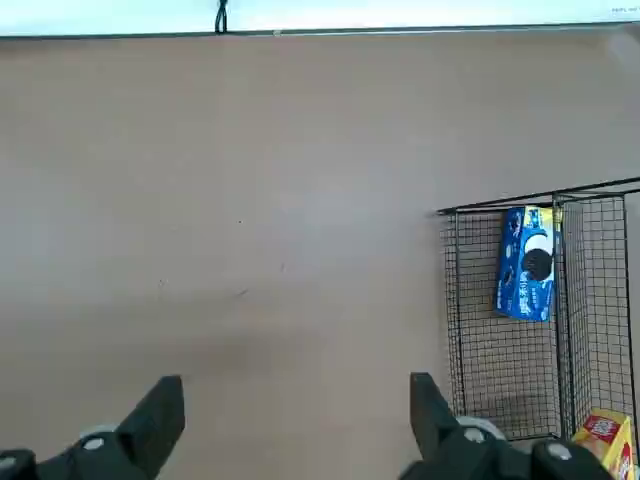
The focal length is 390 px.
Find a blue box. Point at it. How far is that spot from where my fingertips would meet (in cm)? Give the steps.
Where the fingertips would meet: pixel (300, 377), depth ~ 15.6 cm
Blue box: pixel (525, 280), depth ~ 58.9 cm
Ahead = object depth - fingertip depth = 58.9 - 15.6 = 43.3 cm
Right of the fingertips ~ 32.1 cm
Down from the fingertips ~ 0.5 cm
Distance = sqrt(ahead**2 + right**2 + down**2) = sqrt(43.3**2 + 32.1**2 + 0.5**2) = 53.9 cm
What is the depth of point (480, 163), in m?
0.650
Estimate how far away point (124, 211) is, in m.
0.600
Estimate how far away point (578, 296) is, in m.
0.662
